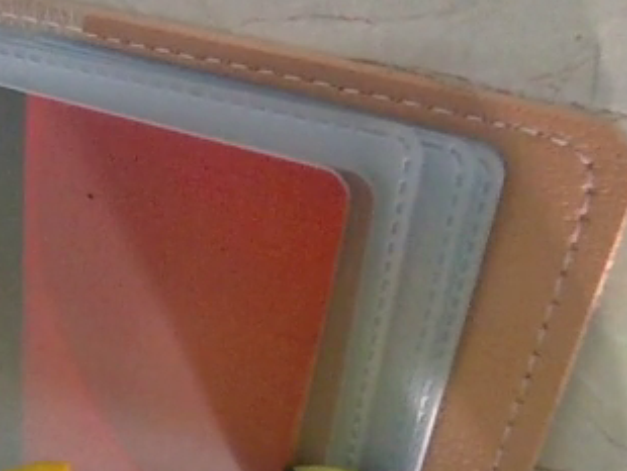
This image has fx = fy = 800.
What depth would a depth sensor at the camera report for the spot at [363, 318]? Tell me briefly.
The spot at [363, 318] lies at roughly 0.084 meters from the camera.
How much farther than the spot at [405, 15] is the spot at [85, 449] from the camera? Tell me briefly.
Relative to the spot at [405, 15], the spot at [85, 449] is further back by 0.024 meters.
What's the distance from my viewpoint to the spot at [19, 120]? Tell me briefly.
The spot at [19, 120] appears at a camera distance of 0.086 meters.
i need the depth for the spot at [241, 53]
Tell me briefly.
The camera sees the spot at [241, 53] at a depth of 0.085 meters.
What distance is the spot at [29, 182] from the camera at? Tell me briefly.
The spot at [29, 182] lies at roughly 0.089 meters from the camera.
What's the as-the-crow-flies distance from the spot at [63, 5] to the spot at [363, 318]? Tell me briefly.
Measured in 3D, the distance from the spot at [63, 5] to the spot at [363, 318] is 0.050 meters.
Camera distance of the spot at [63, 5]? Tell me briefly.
Relative to the camera, the spot at [63, 5] sits at a depth of 0.089 meters.
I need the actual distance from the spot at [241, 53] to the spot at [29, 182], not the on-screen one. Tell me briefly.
The spot at [241, 53] and the spot at [29, 182] sit about 0.029 meters from each other.
